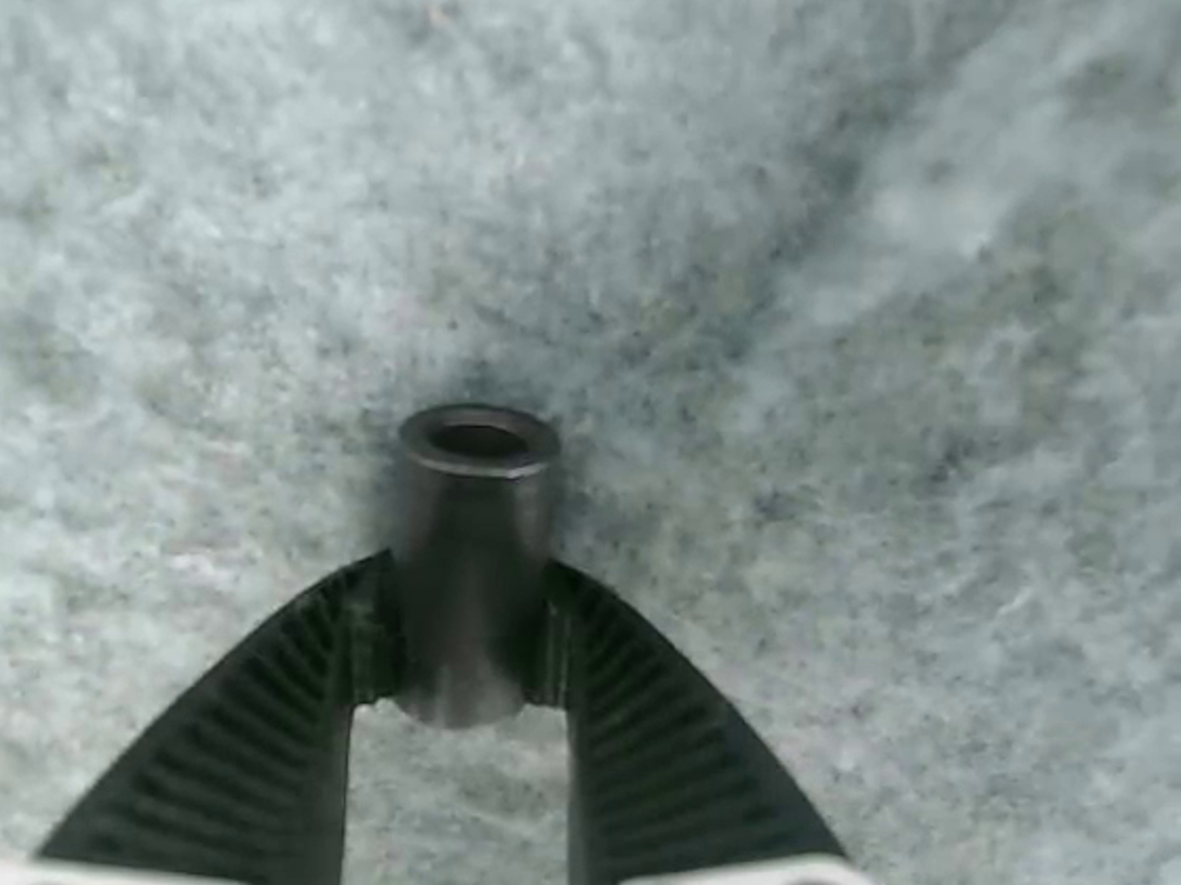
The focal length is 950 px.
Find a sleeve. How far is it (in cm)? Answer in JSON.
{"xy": [469, 529], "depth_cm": 10.1}
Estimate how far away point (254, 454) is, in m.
0.115
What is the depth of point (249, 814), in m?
0.085
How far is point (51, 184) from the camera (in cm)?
10.3
